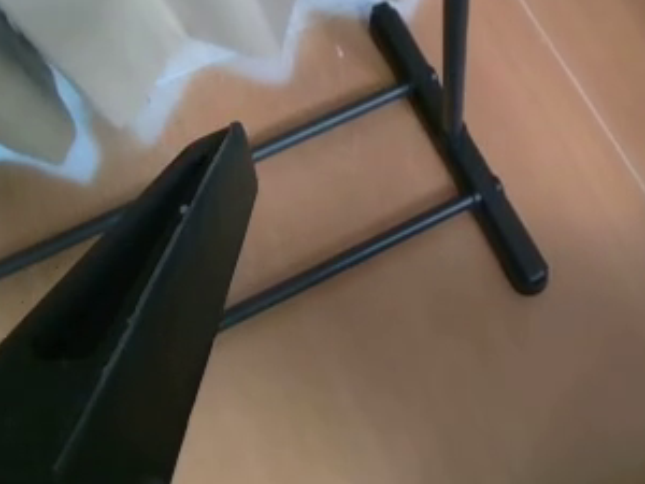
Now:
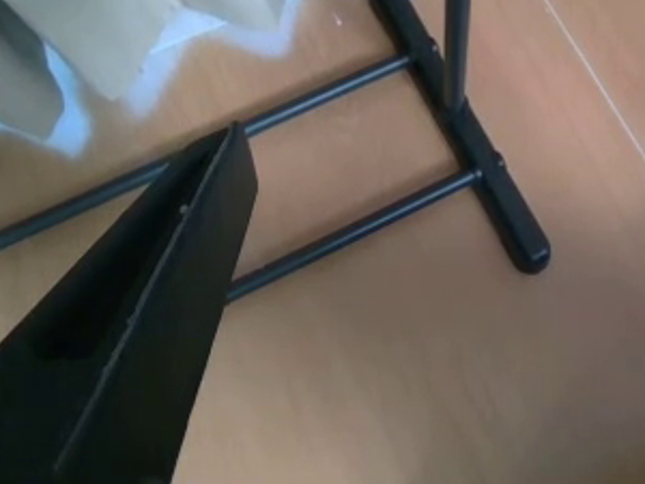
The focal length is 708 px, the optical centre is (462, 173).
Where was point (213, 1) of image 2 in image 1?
[218, 29]
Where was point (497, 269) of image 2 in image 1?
[496, 292]
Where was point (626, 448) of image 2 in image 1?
[626, 468]
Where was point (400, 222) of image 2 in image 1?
[401, 246]
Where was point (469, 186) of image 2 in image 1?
[468, 209]
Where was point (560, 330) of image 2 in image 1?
[558, 350]
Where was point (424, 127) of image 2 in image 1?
[424, 154]
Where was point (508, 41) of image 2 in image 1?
[505, 70]
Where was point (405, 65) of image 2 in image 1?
[405, 93]
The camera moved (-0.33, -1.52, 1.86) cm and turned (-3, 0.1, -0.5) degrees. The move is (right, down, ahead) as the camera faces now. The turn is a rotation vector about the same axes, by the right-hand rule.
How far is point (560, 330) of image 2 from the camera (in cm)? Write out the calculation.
In image 1: (558, 350)
Lens distortion: small
Without the rotation = (558, 350) rotated by (3, -0.1, 0.5) degrees = (554, 312)
Shift in y = 312 − 330 = -18 px
Pixels from centre = 312 − 173 = 139 px
Depth = (focal length × move down − pixels from centre × move ahead) ÷ shift = (708 × (-1.52) − 139 × 1.86) ÷ (-18) = (-1076.16 − 258.54) ÷ (-18) = -1334.7 ÷ (-18) = 74.2 cm
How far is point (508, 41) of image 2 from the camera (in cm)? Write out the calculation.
In image 1: (505, 70)
Lens distortion: small
Without the rotation = (505, 70) rotated by (3, -0.1, 0.5) degrees = (505, 32)
Shift in y = 32 − 41 = -9 px, too small to triangulate
Depth by eye ≈ 87.7 cm
